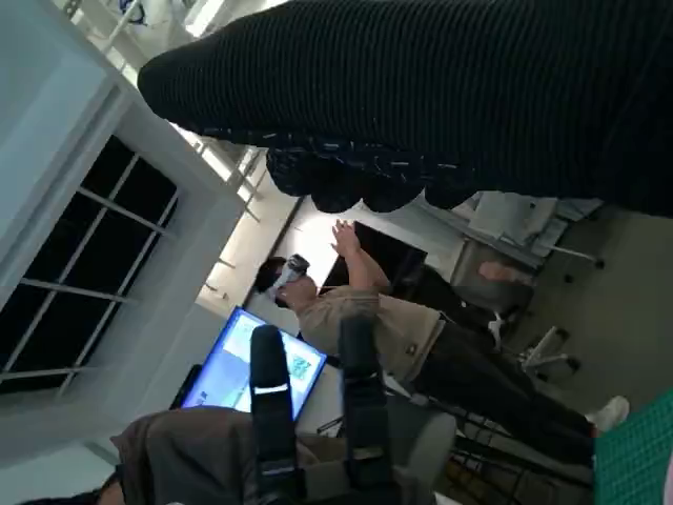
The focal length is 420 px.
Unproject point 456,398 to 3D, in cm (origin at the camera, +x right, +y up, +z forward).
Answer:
(39.5, -47.8, 137.1)

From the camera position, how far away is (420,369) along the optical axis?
1351 mm

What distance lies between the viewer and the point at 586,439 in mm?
1343

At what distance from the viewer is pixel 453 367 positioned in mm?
1340

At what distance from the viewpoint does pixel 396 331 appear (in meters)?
1.369

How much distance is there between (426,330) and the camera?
136.8cm

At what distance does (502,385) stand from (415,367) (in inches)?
10.73

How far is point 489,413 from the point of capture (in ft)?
4.432

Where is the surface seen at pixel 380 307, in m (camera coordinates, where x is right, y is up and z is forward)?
(0.151, -0.191, 1.427)

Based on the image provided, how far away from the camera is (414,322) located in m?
1.387

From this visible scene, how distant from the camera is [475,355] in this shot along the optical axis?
136.7cm

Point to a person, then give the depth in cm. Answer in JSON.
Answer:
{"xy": [400, 325], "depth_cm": 138.1}
